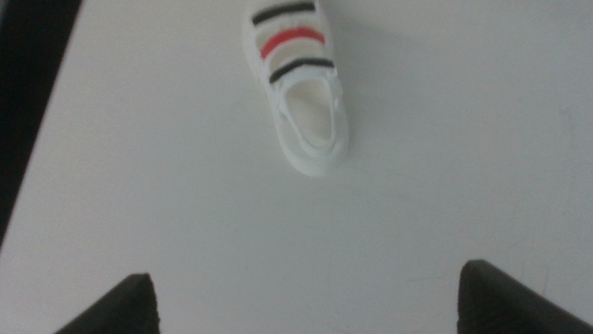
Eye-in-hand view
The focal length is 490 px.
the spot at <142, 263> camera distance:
32.0 cm
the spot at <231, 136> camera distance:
32.5 cm
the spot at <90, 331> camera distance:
8.7 cm
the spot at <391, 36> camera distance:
32.9 cm
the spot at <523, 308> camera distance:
9.0 cm
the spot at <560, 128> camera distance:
32.5 cm
